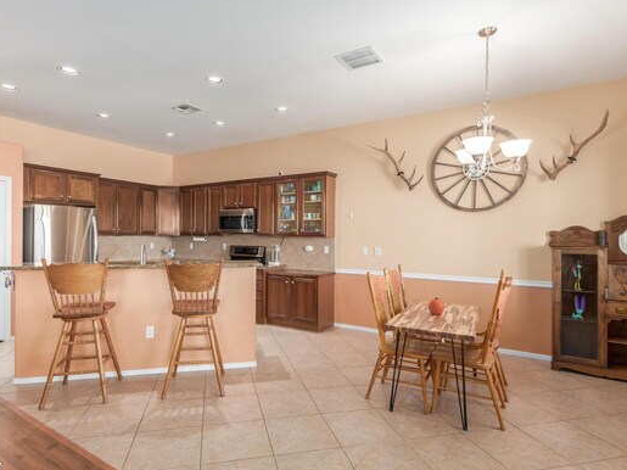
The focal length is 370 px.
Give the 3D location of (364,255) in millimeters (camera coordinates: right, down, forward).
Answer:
(714, 285, 5346)

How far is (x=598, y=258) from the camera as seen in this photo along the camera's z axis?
378 centimetres

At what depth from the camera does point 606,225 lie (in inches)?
156

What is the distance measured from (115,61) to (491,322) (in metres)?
3.87

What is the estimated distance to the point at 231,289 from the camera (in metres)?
3.72

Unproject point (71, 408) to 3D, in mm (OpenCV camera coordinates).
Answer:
(-1859, 1329, 2717)

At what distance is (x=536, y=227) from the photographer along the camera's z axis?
4.32 m

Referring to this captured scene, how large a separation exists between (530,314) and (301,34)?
3829 mm

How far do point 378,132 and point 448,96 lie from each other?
112 cm

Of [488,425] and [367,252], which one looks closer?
[488,425]

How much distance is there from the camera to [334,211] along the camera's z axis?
5.56m

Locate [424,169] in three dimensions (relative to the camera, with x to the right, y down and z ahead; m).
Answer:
(1.43, -0.85, 4.93)

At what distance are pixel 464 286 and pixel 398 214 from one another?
122 cm

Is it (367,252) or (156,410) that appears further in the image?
(367,252)

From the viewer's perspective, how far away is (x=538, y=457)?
2386 mm

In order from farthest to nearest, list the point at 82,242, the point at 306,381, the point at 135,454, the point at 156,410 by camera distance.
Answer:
the point at 82,242 > the point at 306,381 > the point at 156,410 > the point at 135,454

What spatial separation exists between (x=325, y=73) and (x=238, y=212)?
2.97 m

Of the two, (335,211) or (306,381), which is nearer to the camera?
(306,381)

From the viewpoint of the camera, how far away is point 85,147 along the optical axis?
5797 millimetres

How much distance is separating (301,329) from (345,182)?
2233 millimetres

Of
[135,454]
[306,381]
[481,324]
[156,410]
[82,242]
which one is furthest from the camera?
[82,242]

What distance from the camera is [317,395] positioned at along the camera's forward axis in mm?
3149

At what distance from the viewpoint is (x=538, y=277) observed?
4.32 m
